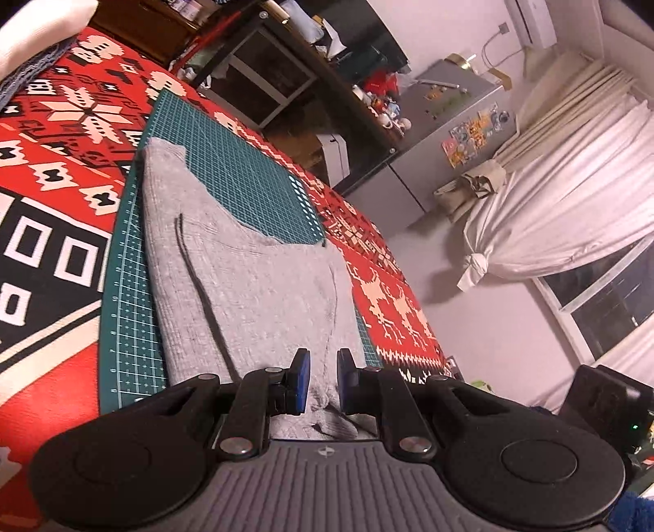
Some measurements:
What is the distance between the camera and the fridge at (450, 123) (cm)?
132.0 centimetres.
What is the distance between the camera and the garment at (245, 278) (cm)?
21.3 centimetres.
What distance is the point at (140, 201) from the camera at (cm)?
18.7 centimetres.
How far away from the viewer does the point at (346, 404) sit (cm)?
10.4 centimetres.
Tell me the distance from the camera to the point at (491, 172). [cm]
141.1 centimetres.
which is nearer, the point at (110, 351) or the point at (339, 163)
The point at (110, 351).
which one closer to camera, the point at (380, 344) or the point at (480, 221)?
The point at (380, 344).
Using depth, how far is the fridge at (450, 123) from the garment at (245, 278) (cm)?
155.1 centimetres.
